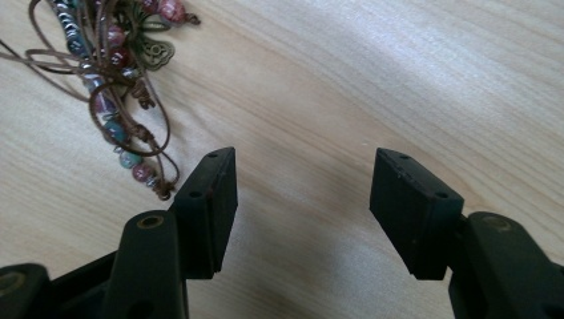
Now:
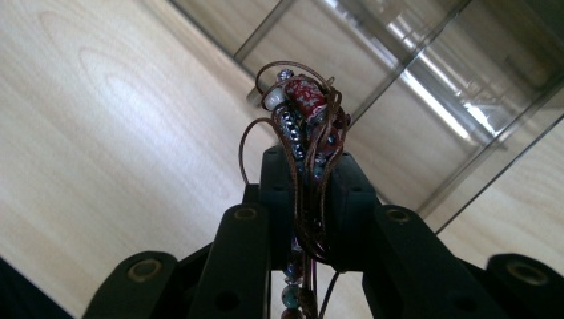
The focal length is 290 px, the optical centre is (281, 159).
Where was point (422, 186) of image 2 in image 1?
out of view
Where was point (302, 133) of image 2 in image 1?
moved
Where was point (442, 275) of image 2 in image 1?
on the gripper
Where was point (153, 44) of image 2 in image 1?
out of view
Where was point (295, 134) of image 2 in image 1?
moved
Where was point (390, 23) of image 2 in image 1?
out of view
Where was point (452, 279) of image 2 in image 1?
on the gripper
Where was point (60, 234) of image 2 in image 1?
out of view
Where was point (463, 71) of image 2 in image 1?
out of view
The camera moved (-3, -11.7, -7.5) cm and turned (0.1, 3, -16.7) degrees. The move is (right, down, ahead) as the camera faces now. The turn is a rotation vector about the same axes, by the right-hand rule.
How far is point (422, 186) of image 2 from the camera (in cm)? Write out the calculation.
Same point in image 1: out of view, so can't triangulate
Estimated depth ≈ 18.1 cm
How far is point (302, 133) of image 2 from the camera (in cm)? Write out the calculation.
Same point in image 1: it moved, so can't triangulate
Estimated depth ≈ 9.2 cm
